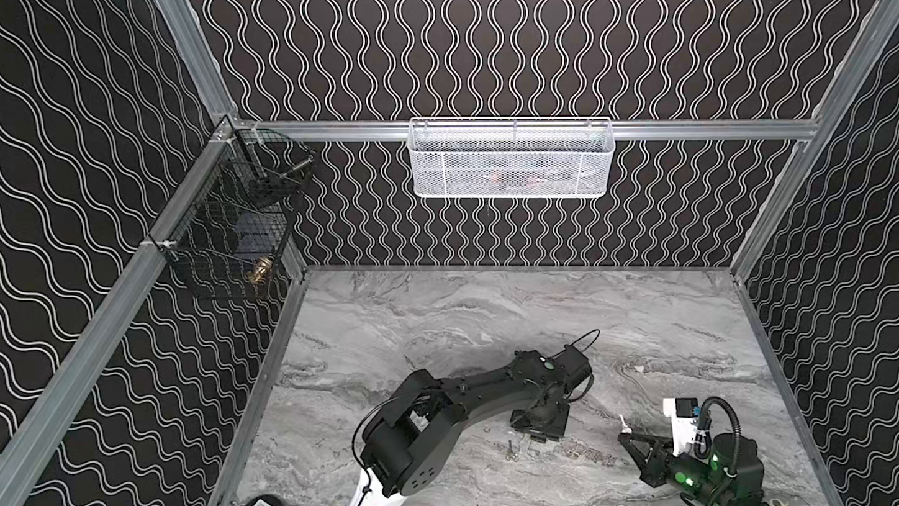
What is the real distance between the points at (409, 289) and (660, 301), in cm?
63.9
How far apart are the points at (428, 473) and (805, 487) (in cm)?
75.0
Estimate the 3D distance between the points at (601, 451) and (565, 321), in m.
0.336
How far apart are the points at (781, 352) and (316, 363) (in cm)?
108.2
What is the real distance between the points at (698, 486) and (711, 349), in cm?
46.3
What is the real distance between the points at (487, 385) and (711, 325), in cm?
73.4
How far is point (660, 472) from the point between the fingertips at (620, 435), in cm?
10.7
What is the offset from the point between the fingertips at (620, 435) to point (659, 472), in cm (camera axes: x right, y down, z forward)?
3.3, 3.3, -9.8
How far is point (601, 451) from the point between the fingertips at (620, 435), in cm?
12.1
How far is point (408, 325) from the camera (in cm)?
111.5
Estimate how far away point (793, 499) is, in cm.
85.9
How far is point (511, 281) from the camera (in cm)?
120.8
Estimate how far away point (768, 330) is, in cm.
114.9
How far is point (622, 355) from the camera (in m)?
1.061
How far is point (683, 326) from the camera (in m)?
1.113
